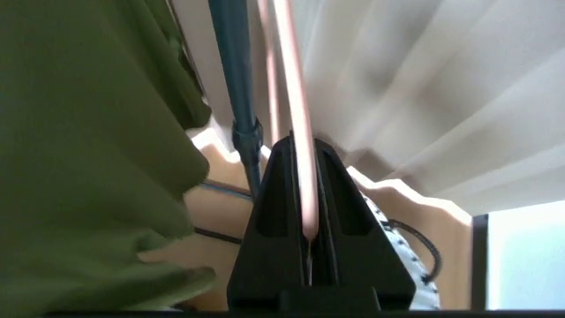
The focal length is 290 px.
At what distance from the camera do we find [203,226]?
1.010 metres

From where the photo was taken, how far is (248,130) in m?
0.262

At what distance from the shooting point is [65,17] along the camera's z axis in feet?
0.762

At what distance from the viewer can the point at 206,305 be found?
94.9 cm

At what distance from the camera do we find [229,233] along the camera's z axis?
101.0cm

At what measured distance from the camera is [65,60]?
234mm
